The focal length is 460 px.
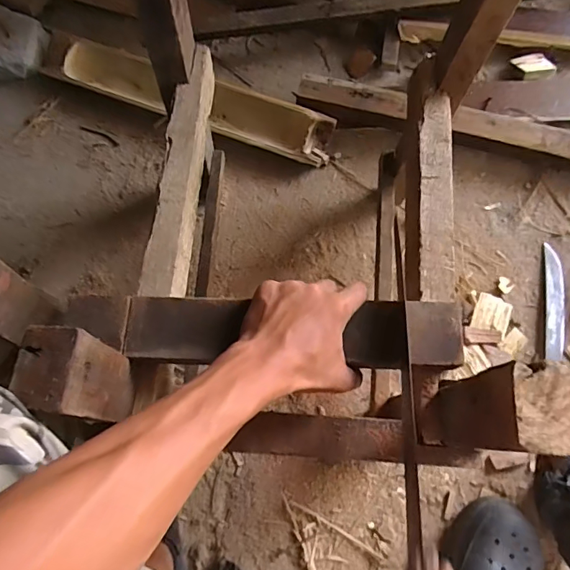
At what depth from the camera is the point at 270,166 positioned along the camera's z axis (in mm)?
858

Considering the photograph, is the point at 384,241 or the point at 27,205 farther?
the point at 27,205

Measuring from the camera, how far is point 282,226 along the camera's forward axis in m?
0.81

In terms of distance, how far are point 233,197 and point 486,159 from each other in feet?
1.56

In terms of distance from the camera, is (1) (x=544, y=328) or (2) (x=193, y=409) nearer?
(2) (x=193, y=409)

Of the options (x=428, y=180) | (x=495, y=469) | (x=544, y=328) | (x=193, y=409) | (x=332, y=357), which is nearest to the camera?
(x=193, y=409)

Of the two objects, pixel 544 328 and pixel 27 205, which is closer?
pixel 544 328

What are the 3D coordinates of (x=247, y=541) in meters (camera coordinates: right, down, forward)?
(-0.053, 0.361, 0.645)

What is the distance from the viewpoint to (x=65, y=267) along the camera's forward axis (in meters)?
0.78

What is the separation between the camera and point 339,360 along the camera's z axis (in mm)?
386

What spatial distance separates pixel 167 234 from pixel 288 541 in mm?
460

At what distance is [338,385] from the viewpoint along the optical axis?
385 millimetres

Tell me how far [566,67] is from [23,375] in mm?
1061

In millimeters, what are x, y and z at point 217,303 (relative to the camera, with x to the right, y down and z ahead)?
(-62, 17, 422)

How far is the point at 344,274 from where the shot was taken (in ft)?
2.55

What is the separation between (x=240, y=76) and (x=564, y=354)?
30.79 inches

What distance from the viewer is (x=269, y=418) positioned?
1.381 feet

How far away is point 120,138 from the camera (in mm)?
876

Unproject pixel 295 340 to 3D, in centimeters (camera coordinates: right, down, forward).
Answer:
(0.8, 4.5, 36.9)

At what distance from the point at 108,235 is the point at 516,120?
29.88 inches

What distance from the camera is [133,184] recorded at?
0.85m

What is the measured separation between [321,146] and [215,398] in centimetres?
64.6

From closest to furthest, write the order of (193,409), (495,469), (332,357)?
(193,409)
(332,357)
(495,469)
